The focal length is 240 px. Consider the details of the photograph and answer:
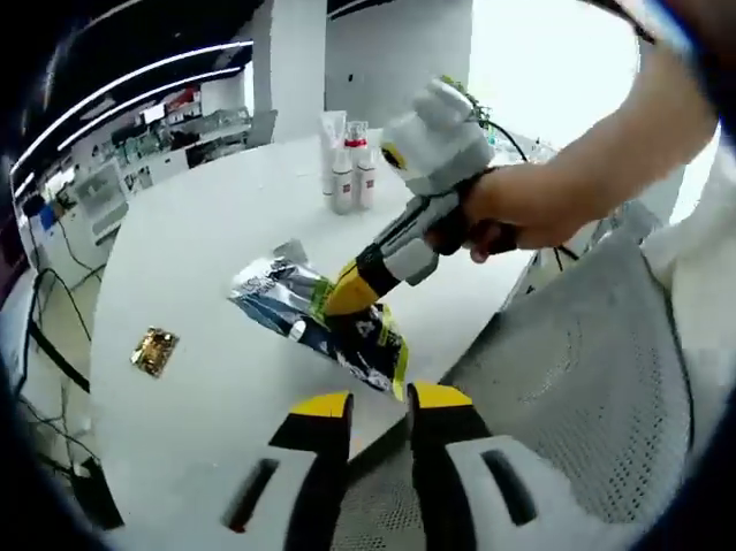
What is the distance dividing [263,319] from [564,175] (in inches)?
9.33

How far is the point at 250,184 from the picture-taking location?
569 millimetres

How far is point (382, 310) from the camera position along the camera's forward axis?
0.22m

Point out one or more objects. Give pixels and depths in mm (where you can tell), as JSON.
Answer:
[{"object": "table", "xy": [206, 262], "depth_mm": 325}, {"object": "small gold sachet", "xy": [153, 350]}]

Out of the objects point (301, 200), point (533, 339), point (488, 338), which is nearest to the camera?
point (533, 339)

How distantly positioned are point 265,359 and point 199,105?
5423mm

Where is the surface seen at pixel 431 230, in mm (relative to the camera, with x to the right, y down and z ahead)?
(42, -30, 156)

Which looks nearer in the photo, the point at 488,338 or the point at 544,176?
the point at 544,176

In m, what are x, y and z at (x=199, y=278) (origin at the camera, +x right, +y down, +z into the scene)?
(-0.250, 0.005, 0.297)

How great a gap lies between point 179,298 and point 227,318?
4.02 inches

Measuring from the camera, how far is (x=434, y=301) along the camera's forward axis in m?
0.29

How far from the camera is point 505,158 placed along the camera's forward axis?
1109 mm

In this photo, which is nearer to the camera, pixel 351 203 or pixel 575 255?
pixel 351 203

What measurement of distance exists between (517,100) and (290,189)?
2483mm

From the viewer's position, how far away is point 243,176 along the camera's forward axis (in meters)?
0.63

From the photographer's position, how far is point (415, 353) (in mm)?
237

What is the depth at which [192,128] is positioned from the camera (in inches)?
87.99

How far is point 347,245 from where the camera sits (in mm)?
367
